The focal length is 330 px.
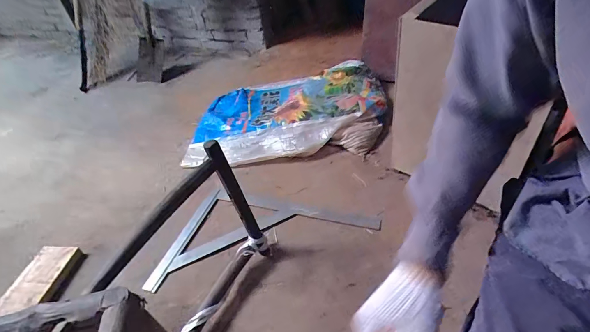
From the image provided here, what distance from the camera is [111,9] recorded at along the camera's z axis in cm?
201.4

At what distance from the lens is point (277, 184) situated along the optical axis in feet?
3.803

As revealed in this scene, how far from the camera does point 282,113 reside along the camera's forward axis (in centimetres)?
133.8

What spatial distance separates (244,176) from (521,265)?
0.954 m

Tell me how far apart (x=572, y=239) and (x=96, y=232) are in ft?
3.755

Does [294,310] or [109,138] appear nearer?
[294,310]

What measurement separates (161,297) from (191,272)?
0.097m

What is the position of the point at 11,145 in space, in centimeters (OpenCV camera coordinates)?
(-126.9, -9.1, 146.9)

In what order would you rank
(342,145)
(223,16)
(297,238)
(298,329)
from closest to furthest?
(298,329), (297,238), (342,145), (223,16)

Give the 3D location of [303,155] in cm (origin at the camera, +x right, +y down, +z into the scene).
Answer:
(3.3, -3.8, 122.6)

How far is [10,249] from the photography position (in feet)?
3.465

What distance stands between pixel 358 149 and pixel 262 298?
24.48 inches

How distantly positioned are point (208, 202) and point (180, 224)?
0.116 metres

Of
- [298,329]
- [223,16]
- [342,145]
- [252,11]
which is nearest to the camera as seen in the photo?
[298,329]

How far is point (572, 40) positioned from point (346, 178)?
0.924 meters

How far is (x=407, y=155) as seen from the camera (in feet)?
3.546

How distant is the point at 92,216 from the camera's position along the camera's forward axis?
1.049m

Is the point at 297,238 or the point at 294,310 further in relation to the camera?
the point at 297,238

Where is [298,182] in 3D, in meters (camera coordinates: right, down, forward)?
(0.014, 0.058, 1.168)

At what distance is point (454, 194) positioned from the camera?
0.390 metres

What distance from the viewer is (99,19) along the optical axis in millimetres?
1834

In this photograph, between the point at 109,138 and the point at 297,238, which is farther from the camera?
the point at 109,138

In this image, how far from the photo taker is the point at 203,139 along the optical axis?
1339mm
